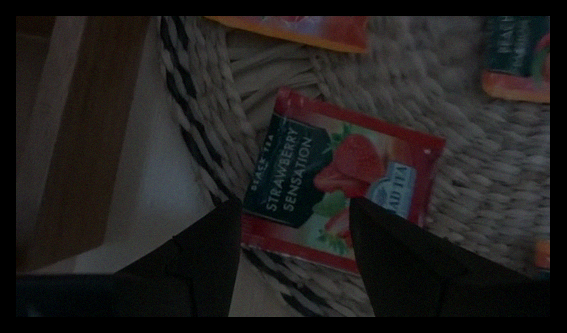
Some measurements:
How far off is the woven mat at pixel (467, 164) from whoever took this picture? The range from the camera to the woven mat at pixel (467, 164) is 14.9 cm.
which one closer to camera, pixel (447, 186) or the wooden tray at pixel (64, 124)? From the camera's viewpoint, the closer of pixel (447, 186) and the wooden tray at pixel (64, 124) is the wooden tray at pixel (64, 124).
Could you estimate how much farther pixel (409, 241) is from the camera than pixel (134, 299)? Compared with pixel (134, 299), pixel (409, 241) is farther from the lens by 3.6 cm.
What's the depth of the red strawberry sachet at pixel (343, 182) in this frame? The red strawberry sachet at pixel (343, 182) has a depth from the camera of 13.7 cm.
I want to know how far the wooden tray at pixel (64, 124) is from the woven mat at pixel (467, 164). In the real scene, the wooden tray at pixel (64, 124) and the woven mat at pixel (467, 164) are separated by 16.1 cm, point to point.
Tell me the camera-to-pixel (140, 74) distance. The range from the camera to pixel (140, 74) is 14.0 cm.
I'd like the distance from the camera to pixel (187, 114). Pixel (187, 114) lies at roughly 13.8 cm from the camera.
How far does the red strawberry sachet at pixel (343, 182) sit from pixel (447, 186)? Pixel (447, 186) and the red strawberry sachet at pixel (343, 182) are 4.8 cm apart.
